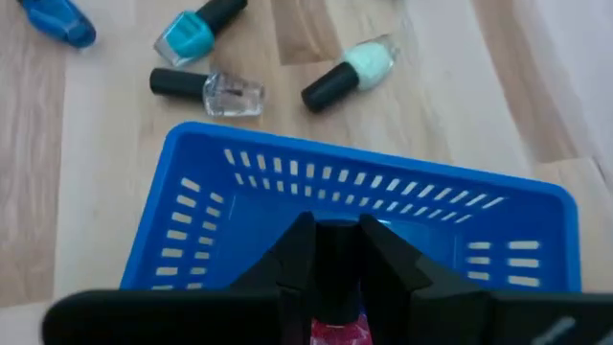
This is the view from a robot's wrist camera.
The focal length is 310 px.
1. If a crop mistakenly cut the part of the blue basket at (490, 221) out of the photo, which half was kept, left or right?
Left.
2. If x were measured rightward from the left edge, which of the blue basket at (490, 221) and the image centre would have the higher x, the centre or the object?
The object.
